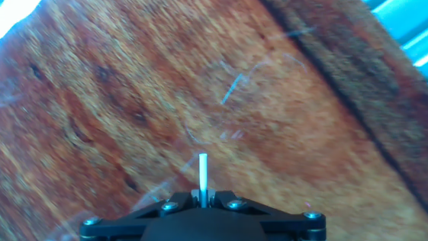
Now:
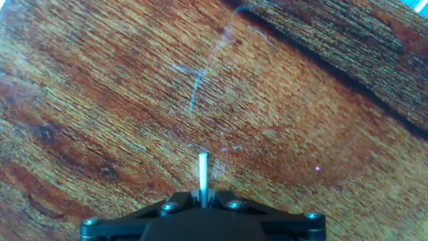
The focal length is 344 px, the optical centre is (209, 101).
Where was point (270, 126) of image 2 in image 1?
[275, 121]
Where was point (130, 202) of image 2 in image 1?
[147, 146]
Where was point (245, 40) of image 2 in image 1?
[278, 49]
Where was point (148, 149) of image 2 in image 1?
[176, 110]
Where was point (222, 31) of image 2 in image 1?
[263, 37]
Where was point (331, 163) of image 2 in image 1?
[313, 163]
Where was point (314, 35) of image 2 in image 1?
[332, 60]
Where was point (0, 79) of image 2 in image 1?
[82, 22]
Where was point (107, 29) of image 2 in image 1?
[176, 9]
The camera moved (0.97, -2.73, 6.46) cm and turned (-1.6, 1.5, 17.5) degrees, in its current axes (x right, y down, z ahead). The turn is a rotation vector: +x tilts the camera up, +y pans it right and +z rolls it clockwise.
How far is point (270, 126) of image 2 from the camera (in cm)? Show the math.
In image 1: (275, 121)
Lens distortion: small
Corrected for the turn = (275, 121) rotated by (1.6, -1.5, -17.5) degrees = (267, 92)
Parallax in y = 92 - 126 = -34 px
Pixels from centre = 92 - 101 = -9 px
Depth = (focal length * move down - pixels from centre * move ahead) / parallax = (344 * (-2.73) - (-9) * 6.46) / (-34) = (-939.12 - (-58.14)) / (-34) = -880.98 / (-34) = 25.9 cm
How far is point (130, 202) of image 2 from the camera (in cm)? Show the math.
In image 1: (147, 146)
Lens distortion: small
Corrected for the turn = (147, 146) rotated by (1.6, -1.5, -17.5) degrees = (153, 154)
Parallax in y = 154 - 202 = -48 px
Pixels from centre = 154 - 101 = 53 px
Depth = (focal length * move down - pixels from centre * move ahead) / parallax = (344 * (-2.73) - 53 * 6.46) / (-48) = (-939.12 - 342.38) / (-48) = -1281.5 / (-48) = 26.7 cm
